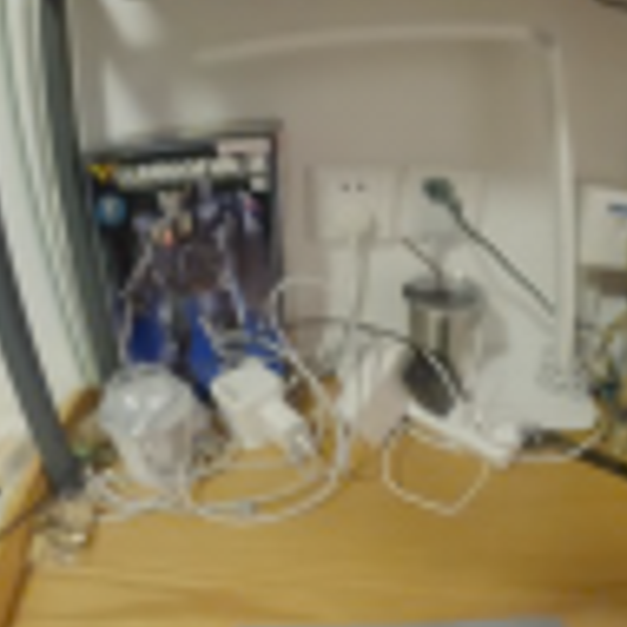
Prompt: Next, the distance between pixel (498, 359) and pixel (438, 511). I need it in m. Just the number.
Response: 0.248

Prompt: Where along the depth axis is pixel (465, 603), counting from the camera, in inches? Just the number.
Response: 15.9

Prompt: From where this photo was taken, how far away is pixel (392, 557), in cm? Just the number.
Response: 45.3

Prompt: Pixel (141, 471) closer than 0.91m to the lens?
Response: Yep

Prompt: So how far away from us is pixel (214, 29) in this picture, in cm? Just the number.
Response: 54.5

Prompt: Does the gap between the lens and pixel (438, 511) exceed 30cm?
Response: Yep

